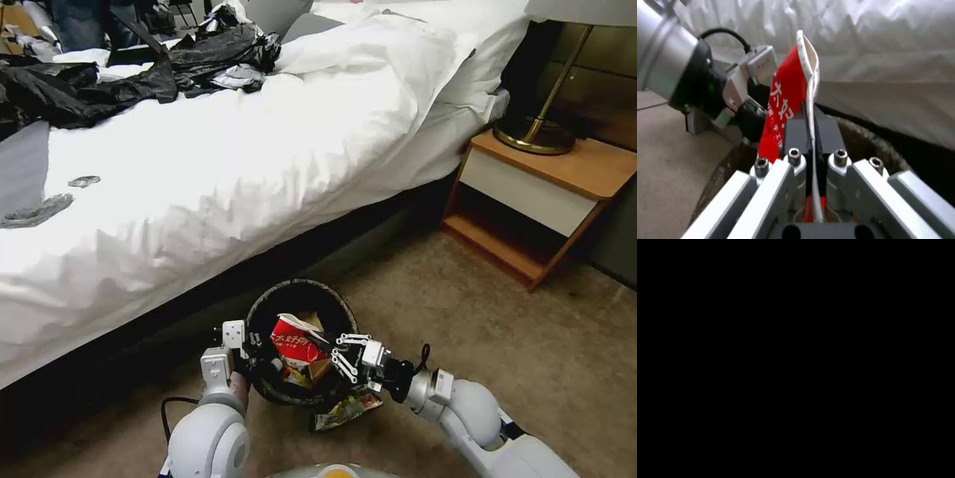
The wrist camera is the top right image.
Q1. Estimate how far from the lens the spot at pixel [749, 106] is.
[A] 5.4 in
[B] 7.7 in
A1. B

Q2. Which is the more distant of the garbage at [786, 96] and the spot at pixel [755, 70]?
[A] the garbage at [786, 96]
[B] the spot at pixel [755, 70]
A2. B

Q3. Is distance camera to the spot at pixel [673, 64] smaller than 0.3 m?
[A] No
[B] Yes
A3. B

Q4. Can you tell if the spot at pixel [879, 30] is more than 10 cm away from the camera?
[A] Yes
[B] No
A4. A

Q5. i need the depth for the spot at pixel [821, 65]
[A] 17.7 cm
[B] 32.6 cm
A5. B

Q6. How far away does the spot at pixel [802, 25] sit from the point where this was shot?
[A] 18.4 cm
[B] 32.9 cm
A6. B

